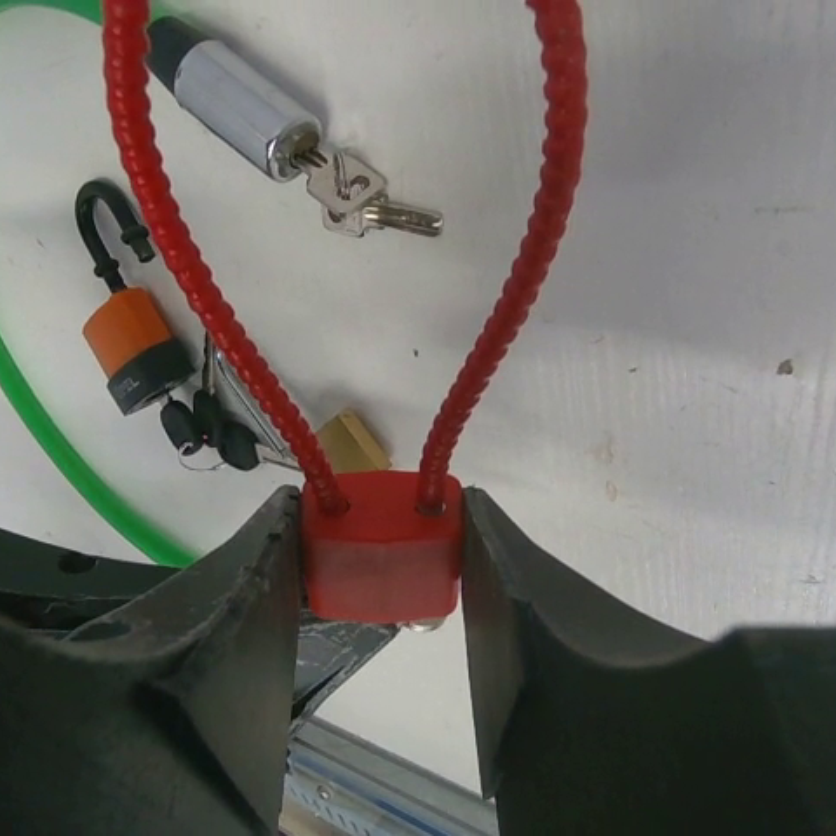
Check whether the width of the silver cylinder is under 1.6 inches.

yes

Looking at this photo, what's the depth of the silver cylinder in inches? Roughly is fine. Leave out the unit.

7

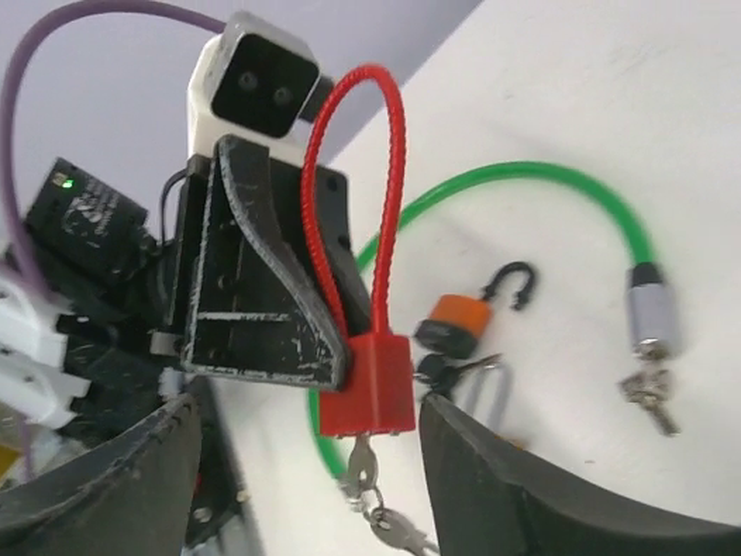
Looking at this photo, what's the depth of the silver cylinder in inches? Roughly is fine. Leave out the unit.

12

